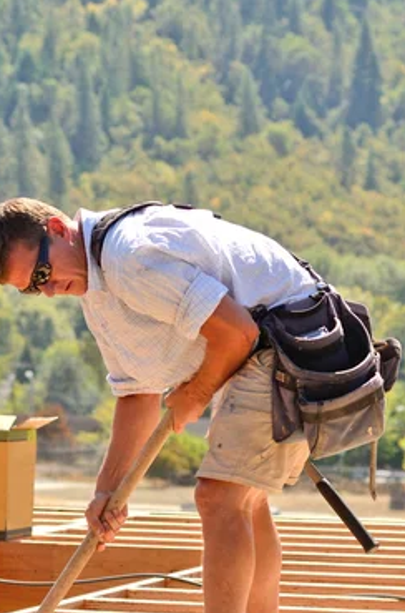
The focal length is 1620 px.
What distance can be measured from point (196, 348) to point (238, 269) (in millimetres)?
185

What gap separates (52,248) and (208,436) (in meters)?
0.52

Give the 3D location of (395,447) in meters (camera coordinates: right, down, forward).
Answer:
(8.94, 6.52, 74.98)

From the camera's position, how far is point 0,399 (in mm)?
79299

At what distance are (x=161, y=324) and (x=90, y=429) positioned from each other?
7168 centimetres

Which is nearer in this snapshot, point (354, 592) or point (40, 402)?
point (354, 592)

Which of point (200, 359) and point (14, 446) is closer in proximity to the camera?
point (200, 359)

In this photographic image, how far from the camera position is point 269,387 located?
11.1 feet

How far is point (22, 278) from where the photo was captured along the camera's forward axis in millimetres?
3278

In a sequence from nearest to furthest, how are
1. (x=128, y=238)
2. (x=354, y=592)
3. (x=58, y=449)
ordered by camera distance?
(x=128, y=238) < (x=354, y=592) < (x=58, y=449)

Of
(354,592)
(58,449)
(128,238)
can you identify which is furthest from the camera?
(58,449)

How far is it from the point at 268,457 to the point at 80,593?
8.68 ft

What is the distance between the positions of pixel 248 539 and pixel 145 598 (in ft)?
6.77

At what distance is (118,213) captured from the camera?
3353 millimetres

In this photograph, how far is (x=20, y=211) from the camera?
3.26 meters

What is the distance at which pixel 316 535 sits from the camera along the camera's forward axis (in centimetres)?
683

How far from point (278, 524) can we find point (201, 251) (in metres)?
4.08

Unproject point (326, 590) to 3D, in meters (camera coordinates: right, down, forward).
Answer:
(0.41, 0.95, 5.41)

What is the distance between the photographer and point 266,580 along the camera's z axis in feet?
11.7

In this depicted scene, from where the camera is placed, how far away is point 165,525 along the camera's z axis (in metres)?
6.98

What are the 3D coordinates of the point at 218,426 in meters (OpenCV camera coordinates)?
(0.03, 0.25, 3.39)

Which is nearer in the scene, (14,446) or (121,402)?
(121,402)

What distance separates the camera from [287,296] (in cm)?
343
